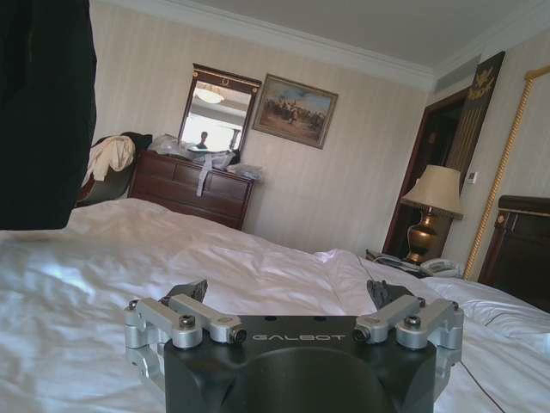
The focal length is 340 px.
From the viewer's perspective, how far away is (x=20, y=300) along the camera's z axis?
59.5cm

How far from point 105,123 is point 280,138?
1.960 m

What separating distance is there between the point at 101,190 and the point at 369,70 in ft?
9.956

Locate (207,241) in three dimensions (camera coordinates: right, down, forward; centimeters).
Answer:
(-25.8, 13.2, 137.7)

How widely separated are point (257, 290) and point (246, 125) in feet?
9.665

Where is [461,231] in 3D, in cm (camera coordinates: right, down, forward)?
(137.9, 16.5, 240.7)

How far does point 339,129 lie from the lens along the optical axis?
3719mm

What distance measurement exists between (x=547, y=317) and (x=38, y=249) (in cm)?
179.0

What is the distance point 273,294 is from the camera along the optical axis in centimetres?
95.2

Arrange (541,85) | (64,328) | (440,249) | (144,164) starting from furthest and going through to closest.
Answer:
(144,164) > (440,249) > (541,85) > (64,328)

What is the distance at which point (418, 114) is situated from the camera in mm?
3695

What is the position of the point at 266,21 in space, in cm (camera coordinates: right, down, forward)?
(-4.1, -198.3, 354.3)

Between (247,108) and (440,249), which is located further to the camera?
(247,108)

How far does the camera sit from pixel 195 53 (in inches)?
143.99

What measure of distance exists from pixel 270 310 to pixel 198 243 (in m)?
0.583

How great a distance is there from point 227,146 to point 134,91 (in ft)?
3.931

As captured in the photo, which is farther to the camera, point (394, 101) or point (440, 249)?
point (394, 101)

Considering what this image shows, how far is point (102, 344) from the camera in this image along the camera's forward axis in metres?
0.537

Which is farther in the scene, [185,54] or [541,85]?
[185,54]

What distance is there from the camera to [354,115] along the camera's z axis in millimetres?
3705

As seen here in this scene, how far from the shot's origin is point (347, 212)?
149.58 inches

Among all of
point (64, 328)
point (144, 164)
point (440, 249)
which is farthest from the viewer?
point (144, 164)

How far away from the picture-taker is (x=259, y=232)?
12.557ft
